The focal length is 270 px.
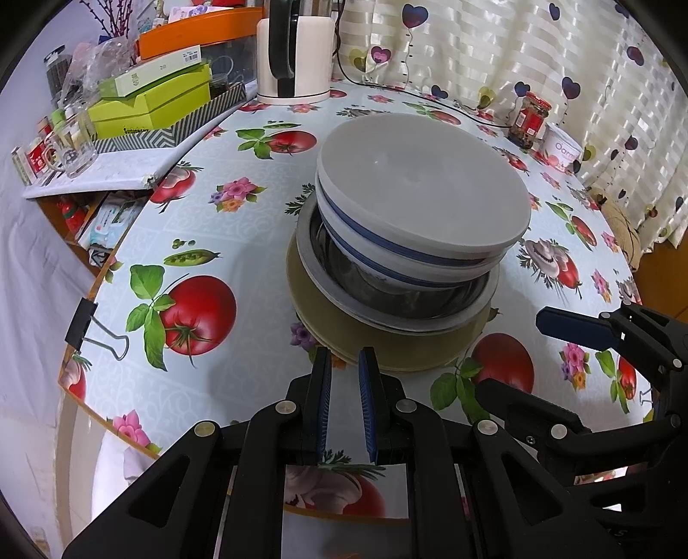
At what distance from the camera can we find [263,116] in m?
0.350

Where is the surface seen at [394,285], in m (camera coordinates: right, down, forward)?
(0.025, -0.001, 0.122)

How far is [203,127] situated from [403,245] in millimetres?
439

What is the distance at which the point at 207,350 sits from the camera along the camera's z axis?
0.541ft

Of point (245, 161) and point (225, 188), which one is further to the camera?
point (245, 161)

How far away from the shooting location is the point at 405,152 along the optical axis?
0.126 meters

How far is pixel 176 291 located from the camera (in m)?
0.185

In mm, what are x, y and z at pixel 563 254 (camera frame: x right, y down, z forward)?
(292, -45, 255)

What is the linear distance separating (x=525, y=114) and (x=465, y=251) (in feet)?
1.863

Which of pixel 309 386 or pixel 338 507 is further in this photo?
pixel 338 507

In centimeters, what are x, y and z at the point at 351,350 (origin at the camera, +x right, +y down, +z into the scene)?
(0.5, 3.5, 14.6)

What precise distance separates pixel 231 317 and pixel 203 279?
0.044 m

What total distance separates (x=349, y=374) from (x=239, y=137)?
337mm

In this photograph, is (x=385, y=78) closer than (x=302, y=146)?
No

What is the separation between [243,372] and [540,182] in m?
0.529

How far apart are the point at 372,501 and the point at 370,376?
0.335 ft

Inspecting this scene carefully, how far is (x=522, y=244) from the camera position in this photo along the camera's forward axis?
0.250 meters

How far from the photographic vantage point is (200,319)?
17.6 centimetres

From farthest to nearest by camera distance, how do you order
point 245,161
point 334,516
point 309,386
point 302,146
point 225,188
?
point 302,146 → point 245,161 → point 225,188 → point 334,516 → point 309,386

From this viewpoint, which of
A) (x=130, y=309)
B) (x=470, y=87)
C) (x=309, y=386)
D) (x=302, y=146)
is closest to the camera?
(x=309, y=386)

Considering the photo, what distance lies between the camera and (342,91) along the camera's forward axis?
0.451 m

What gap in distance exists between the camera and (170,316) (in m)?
0.174

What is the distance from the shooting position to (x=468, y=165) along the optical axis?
0.396 ft
